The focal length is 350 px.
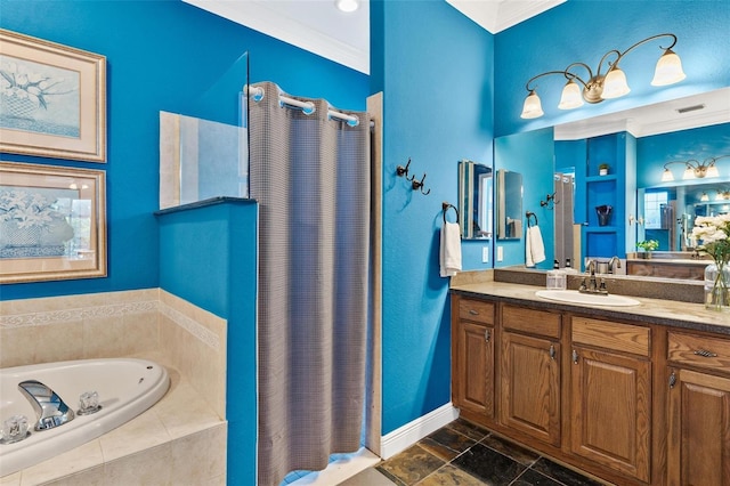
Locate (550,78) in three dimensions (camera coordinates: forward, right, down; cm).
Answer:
(248, 130, -115)

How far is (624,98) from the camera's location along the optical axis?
2.17 m

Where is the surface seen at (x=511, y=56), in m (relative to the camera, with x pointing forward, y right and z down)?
(2.68, 1.11, -1.41)

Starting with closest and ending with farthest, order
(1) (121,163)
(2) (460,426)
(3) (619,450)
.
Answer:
(3) (619,450) → (1) (121,163) → (2) (460,426)

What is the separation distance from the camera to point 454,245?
2.28m

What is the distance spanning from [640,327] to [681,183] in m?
0.99

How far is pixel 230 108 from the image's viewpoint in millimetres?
1761

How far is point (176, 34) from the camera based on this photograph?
7.10ft

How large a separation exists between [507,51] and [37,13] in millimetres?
2899

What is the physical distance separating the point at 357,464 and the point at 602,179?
7.53ft

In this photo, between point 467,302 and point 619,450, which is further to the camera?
point 467,302

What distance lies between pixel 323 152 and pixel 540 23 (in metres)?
1.95

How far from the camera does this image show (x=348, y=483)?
183cm

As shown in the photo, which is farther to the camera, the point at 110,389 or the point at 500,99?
the point at 500,99

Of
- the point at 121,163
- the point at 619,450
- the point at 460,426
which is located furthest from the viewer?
the point at 460,426

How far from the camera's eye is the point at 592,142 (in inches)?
91.5

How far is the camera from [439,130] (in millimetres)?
2361

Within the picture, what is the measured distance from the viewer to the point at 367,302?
80.1 inches

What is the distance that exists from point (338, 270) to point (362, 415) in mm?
812

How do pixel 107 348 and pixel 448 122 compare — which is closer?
pixel 107 348

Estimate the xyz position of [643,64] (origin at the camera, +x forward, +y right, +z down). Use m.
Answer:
(2.08, 1.64, -1.05)

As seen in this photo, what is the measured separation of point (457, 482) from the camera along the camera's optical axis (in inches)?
72.1

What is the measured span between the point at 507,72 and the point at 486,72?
0.15 metres
